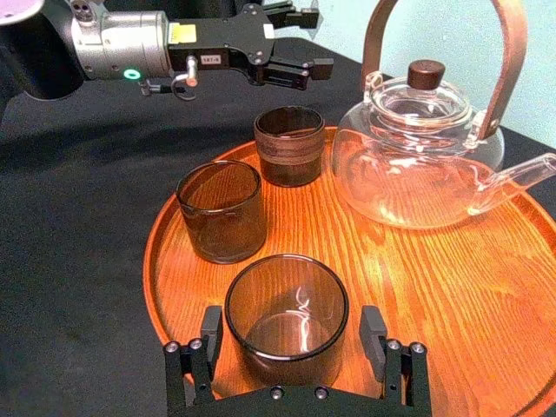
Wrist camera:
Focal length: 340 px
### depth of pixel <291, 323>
roughly 205 mm

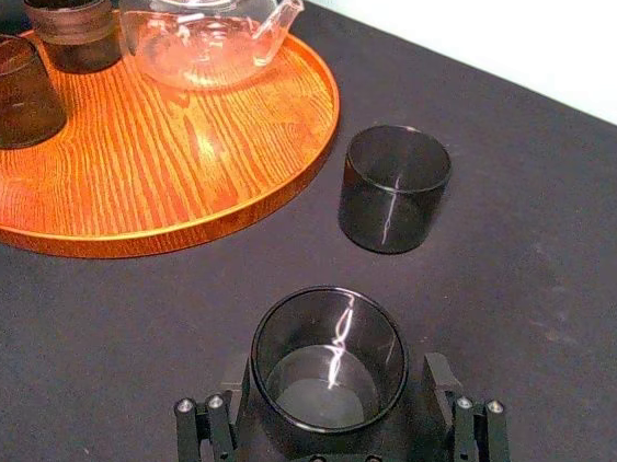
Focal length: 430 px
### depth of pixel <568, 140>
roughly 376 mm

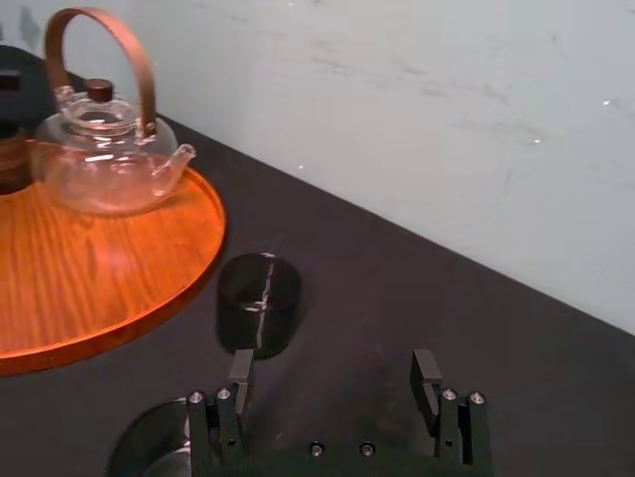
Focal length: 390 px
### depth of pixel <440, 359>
roughly 346 mm

